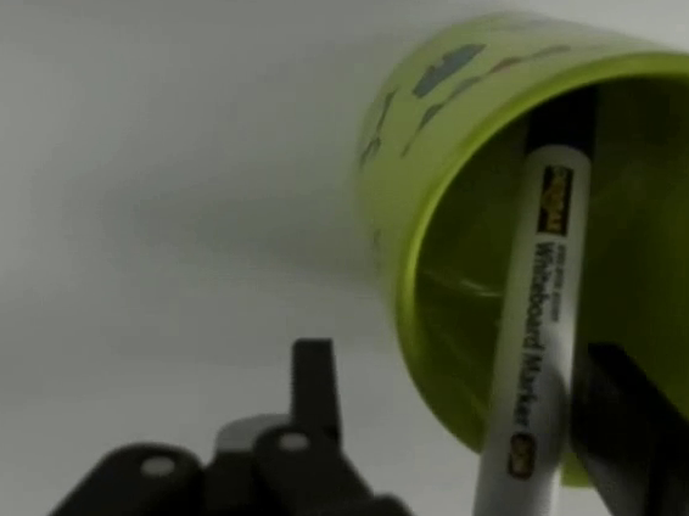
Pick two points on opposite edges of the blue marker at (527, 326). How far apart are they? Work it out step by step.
Physical size ≈ 1.4 cm
Endpoints: (501, 323), (575, 333)
Size in pixels = √((575 - 501)² + (333 - 323)²) = 75 px
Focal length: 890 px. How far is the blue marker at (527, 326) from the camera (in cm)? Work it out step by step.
Distance from the camera = focal length × physical size / size in pixels = 890 × 1.4 / 75 = 16.6 cm
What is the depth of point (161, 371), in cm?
27.0
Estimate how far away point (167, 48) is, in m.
0.23
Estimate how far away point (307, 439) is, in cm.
12.6
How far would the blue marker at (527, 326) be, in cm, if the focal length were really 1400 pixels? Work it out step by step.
Distance from the camera = focal length × physical size / size in pixels = 1400 × 1.4 / 75 = 26.1 cm
